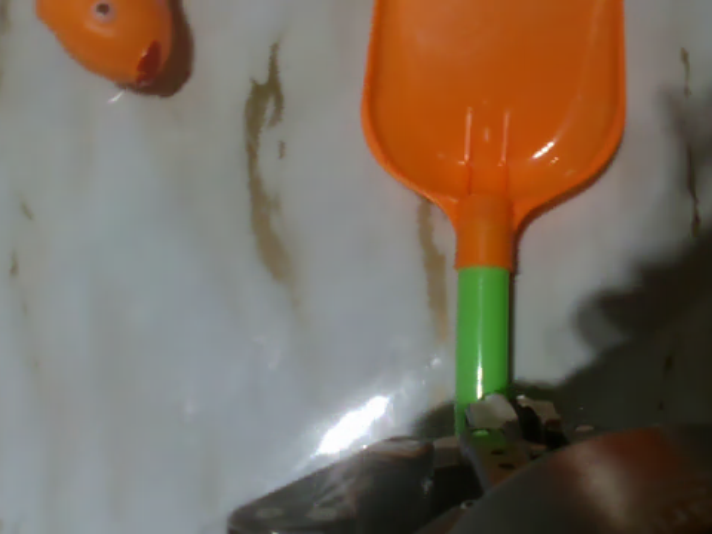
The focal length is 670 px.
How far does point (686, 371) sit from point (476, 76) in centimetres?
14.3

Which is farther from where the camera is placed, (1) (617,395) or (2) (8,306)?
(2) (8,306)

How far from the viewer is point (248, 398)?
280mm

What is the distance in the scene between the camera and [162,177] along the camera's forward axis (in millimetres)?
306

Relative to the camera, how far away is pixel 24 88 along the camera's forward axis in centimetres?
32.7

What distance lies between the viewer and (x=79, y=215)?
30.9 cm

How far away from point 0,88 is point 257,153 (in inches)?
5.15

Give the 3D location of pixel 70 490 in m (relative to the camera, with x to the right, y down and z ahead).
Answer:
(-0.117, 0.092, 0.285)

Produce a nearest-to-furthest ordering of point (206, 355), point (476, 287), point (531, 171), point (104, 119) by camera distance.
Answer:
1. point (476, 287)
2. point (531, 171)
3. point (206, 355)
4. point (104, 119)

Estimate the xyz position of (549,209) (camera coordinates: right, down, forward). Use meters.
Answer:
(0.080, -0.024, 0.272)

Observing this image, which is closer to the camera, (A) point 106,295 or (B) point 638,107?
(B) point 638,107

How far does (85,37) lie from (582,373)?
24.0 cm

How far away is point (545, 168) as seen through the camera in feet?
0.86

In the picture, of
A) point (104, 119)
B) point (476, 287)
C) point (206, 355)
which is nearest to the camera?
point (476, 287)

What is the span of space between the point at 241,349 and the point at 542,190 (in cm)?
13.9

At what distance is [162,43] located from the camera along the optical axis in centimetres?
29.0

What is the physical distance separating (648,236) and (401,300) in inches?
4.08

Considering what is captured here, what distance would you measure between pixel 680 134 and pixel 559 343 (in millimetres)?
101

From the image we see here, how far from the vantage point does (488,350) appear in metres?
0.24

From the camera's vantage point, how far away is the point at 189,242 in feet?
0.98

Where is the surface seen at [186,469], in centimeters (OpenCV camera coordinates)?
(-6.9, 8.3, 27.9)

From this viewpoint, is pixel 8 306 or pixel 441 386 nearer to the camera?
pixel 441 386

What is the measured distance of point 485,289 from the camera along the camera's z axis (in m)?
0.24
